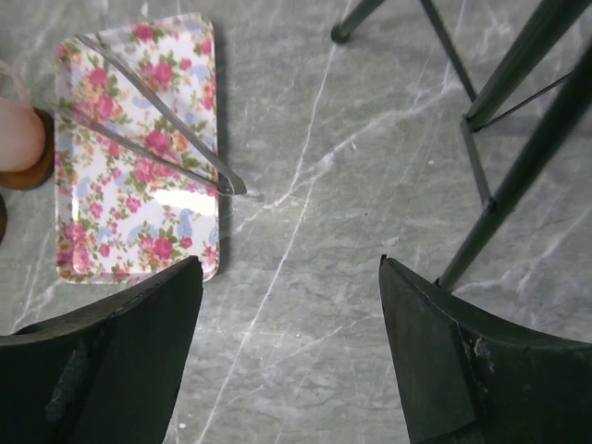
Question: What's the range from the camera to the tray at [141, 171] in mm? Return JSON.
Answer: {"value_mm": 421}

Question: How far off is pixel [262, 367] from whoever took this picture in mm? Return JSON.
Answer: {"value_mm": 383}

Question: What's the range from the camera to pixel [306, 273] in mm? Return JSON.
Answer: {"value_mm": 376}

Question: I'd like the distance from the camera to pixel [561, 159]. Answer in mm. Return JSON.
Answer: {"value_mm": 325}

